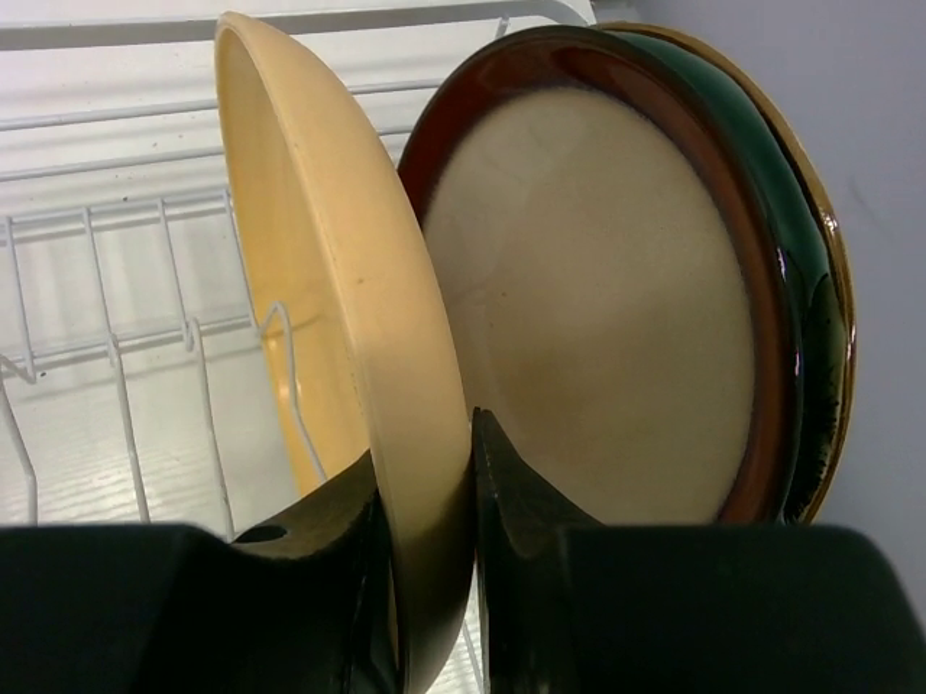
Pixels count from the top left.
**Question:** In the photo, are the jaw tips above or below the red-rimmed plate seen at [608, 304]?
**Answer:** The jaw tips appear below the red-rimmed plate seen at [608, 304] in the photo.

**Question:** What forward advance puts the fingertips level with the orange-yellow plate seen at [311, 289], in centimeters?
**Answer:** Still 8.3 cm.

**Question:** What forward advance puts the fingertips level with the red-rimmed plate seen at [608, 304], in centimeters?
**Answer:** Still 5.0 cm.

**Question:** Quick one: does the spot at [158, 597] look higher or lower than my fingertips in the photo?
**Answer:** The spot at [158, 597] is lower in the photo.

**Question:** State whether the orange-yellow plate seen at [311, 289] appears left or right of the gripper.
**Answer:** Left, as far as I can tell.

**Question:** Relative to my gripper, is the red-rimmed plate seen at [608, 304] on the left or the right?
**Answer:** It's right for the red-rimmed plate seen at [608, 304].

